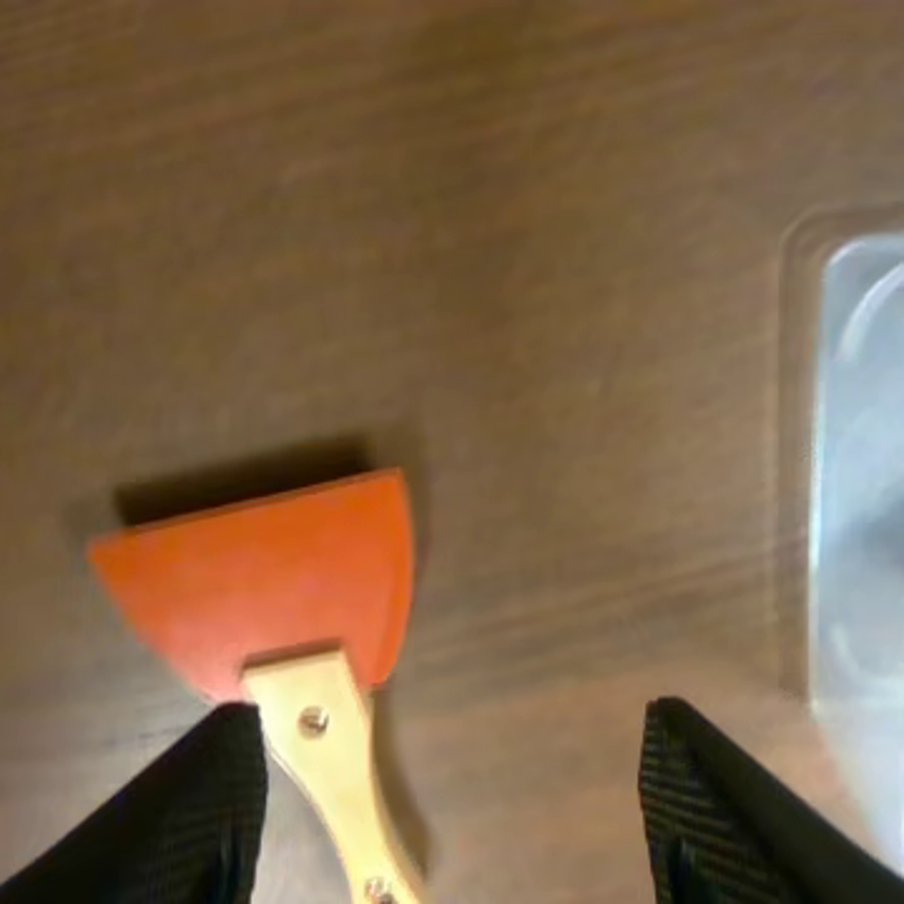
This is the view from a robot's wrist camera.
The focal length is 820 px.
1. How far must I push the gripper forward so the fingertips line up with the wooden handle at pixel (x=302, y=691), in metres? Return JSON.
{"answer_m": 0.130}
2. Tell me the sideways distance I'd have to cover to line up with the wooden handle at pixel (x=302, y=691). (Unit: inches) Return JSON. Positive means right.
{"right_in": -1.9}
